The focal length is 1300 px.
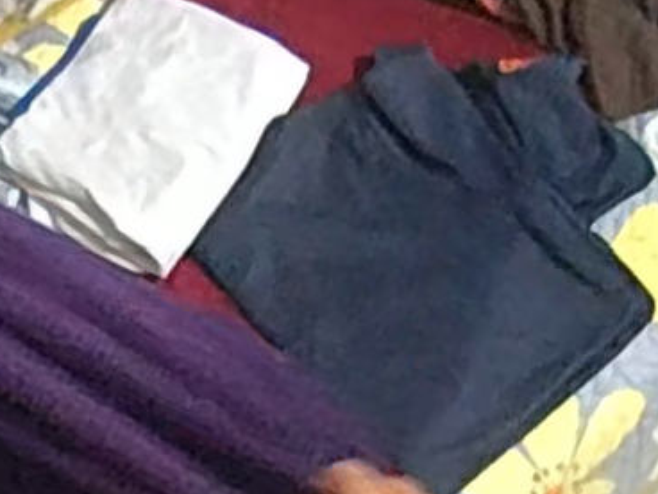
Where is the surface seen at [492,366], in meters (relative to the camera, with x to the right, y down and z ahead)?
(0.127, 0.093, 1.011)

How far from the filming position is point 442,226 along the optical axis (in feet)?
3.407

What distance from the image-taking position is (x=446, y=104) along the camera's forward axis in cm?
105.7

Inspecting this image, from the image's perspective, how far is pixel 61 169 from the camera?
105.6 cm

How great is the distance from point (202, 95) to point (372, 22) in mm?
153

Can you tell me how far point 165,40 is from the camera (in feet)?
3.577

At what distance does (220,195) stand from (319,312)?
0.400 ft

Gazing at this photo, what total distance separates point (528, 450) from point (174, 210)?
0.333 meters

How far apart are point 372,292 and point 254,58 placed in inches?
8.60

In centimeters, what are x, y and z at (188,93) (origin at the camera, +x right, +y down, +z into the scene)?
(-11.4, -12.5, 106.7)

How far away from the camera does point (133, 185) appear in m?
1.042

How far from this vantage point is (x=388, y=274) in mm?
1035

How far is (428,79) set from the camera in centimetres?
106.4

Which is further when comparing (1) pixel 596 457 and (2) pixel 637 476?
(2) pixel 637 476

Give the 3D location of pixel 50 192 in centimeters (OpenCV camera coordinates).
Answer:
(-22.1, -4.4, 105.1)

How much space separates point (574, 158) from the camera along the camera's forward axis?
3.418 ft

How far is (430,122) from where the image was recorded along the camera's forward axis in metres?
1.055

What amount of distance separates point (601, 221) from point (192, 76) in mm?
355

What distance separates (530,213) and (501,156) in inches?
2.06

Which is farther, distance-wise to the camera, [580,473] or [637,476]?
[637,476]
